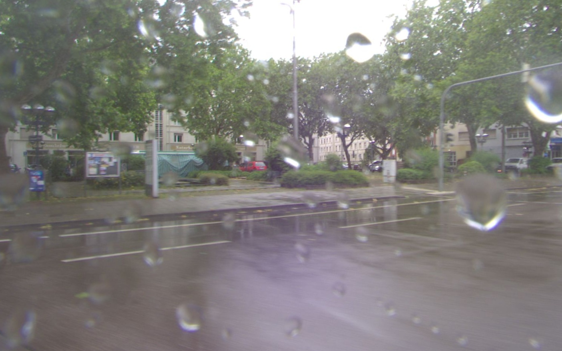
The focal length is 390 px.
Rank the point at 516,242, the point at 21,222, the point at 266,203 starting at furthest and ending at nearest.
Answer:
1. the point at 266,203
2. the point at 21,222
3. the point at 516,242

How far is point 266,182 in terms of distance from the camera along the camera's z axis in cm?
2916

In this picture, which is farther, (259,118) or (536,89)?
(259,118)

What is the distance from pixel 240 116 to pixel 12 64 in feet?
81.0

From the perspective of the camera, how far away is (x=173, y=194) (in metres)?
20.3

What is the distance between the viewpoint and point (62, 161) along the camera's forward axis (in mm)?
32530

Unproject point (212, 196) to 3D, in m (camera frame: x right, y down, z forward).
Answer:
(-3.08, 0.90, 18.00)

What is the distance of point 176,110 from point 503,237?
1795 centimetres

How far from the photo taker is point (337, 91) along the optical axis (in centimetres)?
5912

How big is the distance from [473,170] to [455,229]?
23.7 meters

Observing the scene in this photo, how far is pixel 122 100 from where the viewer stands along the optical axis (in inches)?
1859

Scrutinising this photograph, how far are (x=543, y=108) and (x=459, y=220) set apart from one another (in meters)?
27.7

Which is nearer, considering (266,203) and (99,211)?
(99,211)

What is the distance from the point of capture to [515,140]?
57985 millimetres

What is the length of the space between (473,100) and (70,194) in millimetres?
34597

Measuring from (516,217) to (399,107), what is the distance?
149 ft

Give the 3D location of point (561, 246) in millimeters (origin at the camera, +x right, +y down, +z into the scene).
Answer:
(5231, 1284, 7007)

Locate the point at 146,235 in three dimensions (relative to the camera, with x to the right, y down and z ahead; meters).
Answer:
(-3.12, 1.33, 9.43)

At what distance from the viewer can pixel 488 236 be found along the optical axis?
26.6 feet

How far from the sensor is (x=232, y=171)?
119 feet

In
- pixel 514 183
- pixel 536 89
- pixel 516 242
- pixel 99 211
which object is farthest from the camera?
pixel 536 89

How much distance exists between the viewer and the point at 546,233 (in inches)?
330

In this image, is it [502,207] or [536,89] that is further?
[536,89]
